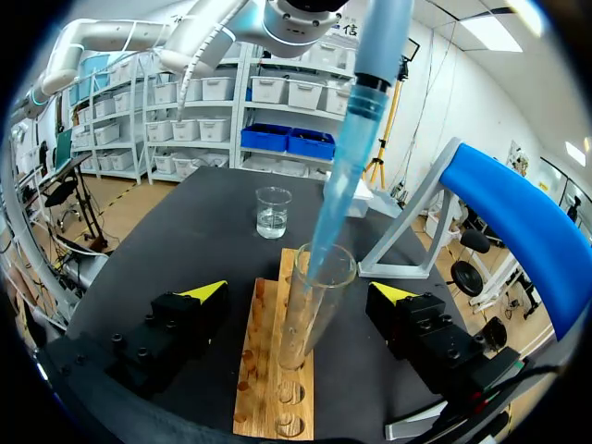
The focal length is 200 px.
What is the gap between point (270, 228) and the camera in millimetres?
362

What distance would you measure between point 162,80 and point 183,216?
2.430 metres

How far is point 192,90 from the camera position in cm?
137.4

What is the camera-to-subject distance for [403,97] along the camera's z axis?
1764 millimetres

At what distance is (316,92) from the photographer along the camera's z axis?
133.1cm

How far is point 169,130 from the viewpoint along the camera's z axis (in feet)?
5.362

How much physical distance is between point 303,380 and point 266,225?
27.4 centimetres

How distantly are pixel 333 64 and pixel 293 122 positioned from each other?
2.888 ft

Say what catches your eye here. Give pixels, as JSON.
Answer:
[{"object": "clear glass test tube", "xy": [305, 324]}]

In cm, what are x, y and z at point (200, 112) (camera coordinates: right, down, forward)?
(-117.3, -122.0, 184.4)

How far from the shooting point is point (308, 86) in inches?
50.94

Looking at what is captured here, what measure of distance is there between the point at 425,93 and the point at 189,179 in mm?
2625

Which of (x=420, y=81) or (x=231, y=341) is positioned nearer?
(x=231, y=341)

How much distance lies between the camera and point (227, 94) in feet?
4.853

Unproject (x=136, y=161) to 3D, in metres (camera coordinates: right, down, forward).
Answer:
(-2.004, -0.670, 1.693)

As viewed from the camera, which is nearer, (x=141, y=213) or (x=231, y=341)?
(x=231, y=341)

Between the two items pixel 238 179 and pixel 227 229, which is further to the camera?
pixel 238 179

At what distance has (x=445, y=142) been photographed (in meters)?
2.019
